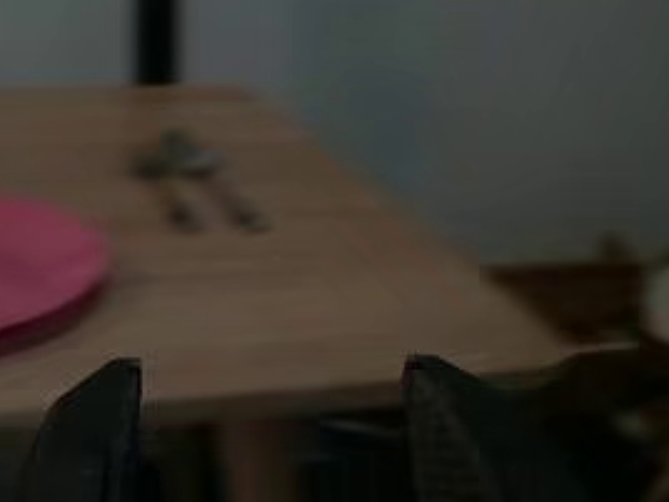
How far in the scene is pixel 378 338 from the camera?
1.683ft

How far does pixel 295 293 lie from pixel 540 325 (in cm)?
12.6

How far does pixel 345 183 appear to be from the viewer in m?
0.737

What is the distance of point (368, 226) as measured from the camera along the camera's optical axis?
0.657 metres

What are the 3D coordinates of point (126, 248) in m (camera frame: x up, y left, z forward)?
(0.001, 0.123, 0.590)

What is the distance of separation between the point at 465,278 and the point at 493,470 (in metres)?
0.504

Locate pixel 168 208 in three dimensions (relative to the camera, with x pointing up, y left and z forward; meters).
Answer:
(0.028, 0.110, 0.660)

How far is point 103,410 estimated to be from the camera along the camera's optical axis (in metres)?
0.092

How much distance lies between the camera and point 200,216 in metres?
0.655

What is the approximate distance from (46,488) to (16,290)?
44.6cm

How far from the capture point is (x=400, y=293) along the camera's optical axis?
1.857 feet

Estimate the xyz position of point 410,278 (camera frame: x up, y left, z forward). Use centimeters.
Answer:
(-1.6, -4.0, 58.5)

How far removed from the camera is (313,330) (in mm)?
516

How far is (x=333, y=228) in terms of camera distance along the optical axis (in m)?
0.649

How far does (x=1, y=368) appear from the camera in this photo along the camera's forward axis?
17.62 inches
